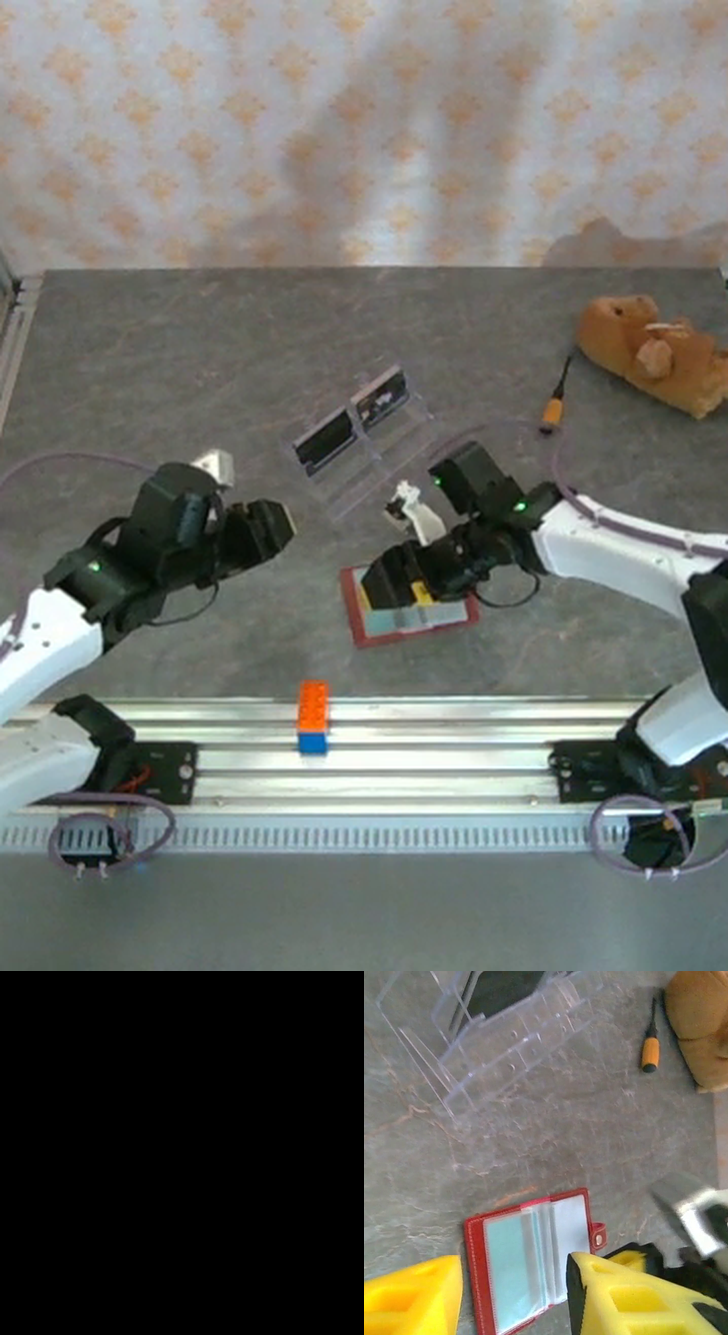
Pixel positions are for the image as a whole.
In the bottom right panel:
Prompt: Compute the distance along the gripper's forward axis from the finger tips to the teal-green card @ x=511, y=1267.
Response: 12.2 cm

